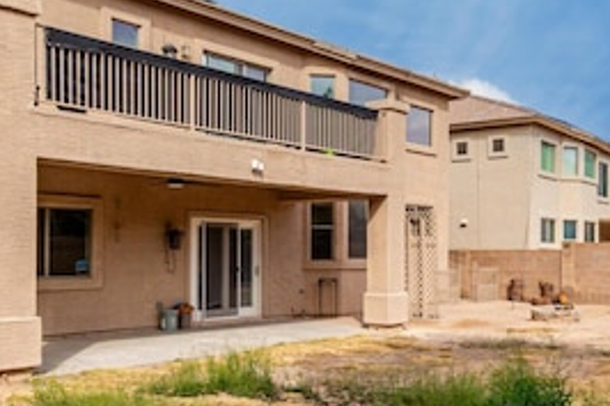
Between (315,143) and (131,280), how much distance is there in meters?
4.61

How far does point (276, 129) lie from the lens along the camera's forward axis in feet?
48.6

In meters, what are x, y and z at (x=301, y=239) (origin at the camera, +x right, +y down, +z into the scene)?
(-0.04, 0.96, 19.52)

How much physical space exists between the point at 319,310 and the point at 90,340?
6.84 meters

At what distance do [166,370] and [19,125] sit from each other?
3.84 meters

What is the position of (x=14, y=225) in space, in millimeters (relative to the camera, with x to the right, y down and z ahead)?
(-3760, 330, 10564)

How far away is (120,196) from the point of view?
15567 mm

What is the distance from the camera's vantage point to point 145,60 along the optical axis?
1270 cm

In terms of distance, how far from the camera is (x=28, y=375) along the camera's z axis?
1054 cm

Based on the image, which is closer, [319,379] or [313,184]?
[319,379]

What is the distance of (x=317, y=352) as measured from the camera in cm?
1305

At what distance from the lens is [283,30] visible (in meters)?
18.1

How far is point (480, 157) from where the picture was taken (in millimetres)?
29368

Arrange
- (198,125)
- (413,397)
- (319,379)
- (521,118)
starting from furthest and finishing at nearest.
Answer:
(521,118)
(198,125)
(319,379)
(413,397)

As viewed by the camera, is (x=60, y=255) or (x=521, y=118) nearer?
(x=60, y=255)

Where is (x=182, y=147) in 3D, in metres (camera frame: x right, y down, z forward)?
(-1.96, -0.88, 12.96)

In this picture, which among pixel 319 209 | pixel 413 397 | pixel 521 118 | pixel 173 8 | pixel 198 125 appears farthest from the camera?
pixel 521 118

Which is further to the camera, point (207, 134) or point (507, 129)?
point (507, 129)

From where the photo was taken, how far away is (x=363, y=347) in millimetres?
13582

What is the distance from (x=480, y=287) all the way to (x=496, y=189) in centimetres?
443

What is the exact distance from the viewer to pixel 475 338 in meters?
15.3

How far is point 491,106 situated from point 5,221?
76.0ft

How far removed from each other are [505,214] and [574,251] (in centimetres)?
423
